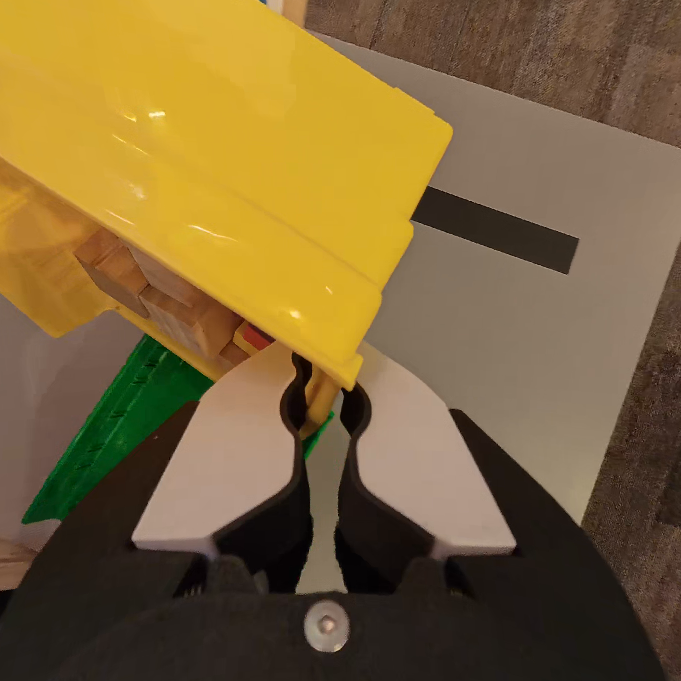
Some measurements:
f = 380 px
Please tell me whether the green box @ (x=108, y=432) or the yellow box @ (x=147, y=110) is farther from the camera. The green box lies farther out.
Using depth, how far is the black tape strip @ (x=494, y=227) from the yellow box @ (x=147, y=110) (centimetres)? About 48.4 centimetres.
How distant is the green box @ (x=108, y=432) from the grey mat @ (x=534, y=354) (centimetres)? My estimate is 52.3 centimetres.
How much distance lies between the spot at pixel (x=667, y=329) and the spot at pixel (x=439, y=51), point to point (centimetres)? Just about 110.2 centimetres.
Quick one: depth of the grey mat @ (x=534, y=354) (centimetres)? 49.3 centimetres, roughly.
